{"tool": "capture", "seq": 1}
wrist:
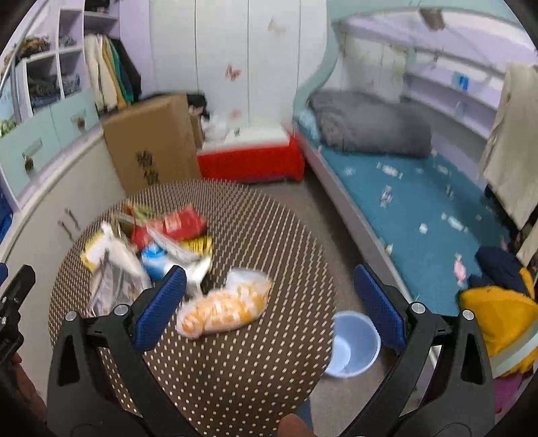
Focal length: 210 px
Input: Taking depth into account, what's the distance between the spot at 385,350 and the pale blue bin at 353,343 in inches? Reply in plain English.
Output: I get 8.2 inches.
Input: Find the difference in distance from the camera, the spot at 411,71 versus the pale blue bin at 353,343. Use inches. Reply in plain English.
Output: 24.5 inches farther.
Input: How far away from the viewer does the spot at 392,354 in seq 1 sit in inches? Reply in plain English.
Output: I'd say 25.8 inches.
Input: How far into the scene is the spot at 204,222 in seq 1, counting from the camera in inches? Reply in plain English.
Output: Estimated at 12.2 inches.
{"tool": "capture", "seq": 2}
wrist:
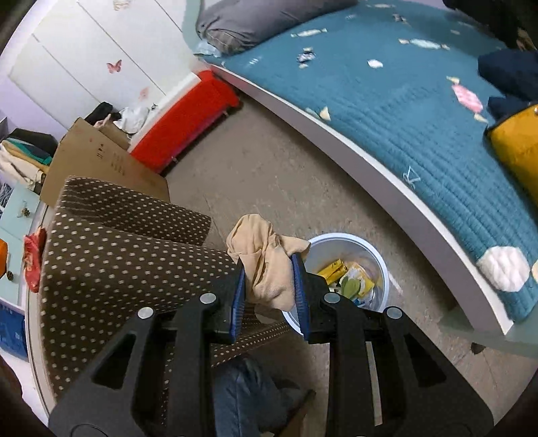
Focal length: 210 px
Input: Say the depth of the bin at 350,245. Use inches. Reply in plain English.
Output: Somewhere near 18.0 inches.
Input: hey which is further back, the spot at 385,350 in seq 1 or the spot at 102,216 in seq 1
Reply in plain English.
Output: The spot at 385,350 in seq 1 is more distant.
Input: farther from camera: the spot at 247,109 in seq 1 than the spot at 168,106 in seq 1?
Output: Yes.
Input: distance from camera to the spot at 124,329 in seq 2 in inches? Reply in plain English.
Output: About 2.0 inches.
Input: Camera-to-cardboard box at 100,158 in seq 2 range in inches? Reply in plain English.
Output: Roughly 31.6 inches from the viewpoint.
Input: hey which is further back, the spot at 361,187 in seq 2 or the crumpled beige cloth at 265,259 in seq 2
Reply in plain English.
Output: Looks like the spot at 361,187 in seq 2.
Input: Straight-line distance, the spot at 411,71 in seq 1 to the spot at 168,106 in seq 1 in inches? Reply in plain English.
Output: Roughly 81.6 inches in a straight line.
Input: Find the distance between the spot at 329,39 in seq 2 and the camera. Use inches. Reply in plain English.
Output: 21.4 inches, roughly.
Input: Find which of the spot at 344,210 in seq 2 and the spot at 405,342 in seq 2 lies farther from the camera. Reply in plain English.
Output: The spot at 344,210 in seq 2, I'd say.
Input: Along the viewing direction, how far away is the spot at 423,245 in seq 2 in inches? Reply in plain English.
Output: Approximately 12.0 inches.
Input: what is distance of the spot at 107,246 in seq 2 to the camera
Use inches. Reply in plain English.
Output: The depth is 6.3 inches.
